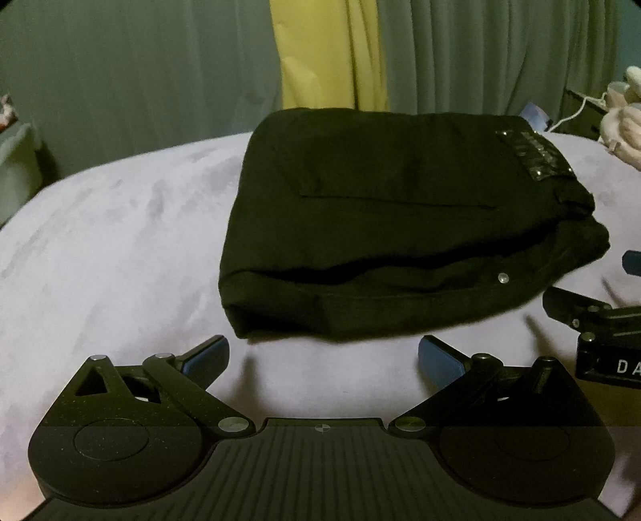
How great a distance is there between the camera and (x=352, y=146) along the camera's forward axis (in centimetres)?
22.8

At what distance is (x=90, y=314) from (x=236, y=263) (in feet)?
0.561

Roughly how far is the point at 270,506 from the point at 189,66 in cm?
120.5

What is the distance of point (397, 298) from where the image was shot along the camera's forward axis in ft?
0.566

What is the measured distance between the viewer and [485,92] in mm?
911

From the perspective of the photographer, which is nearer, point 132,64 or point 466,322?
point 466,322

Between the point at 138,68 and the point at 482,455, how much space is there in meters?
1.366

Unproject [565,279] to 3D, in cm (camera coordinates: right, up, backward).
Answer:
(20.8, -1.2, -18.9)

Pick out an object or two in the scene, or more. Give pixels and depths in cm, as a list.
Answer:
- lilac bed cover (112, 249): 26.5 cm

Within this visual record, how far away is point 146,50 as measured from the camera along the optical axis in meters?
0.773

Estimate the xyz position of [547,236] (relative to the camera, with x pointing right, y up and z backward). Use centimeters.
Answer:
(17.8, 2.2, -18.3)

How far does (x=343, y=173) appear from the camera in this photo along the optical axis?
20.3cm

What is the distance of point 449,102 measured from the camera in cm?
95.7

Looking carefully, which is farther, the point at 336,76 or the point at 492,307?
the point at 336,76

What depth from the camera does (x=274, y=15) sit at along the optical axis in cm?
68.6

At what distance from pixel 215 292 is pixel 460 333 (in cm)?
17.6

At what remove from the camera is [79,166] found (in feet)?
3.650
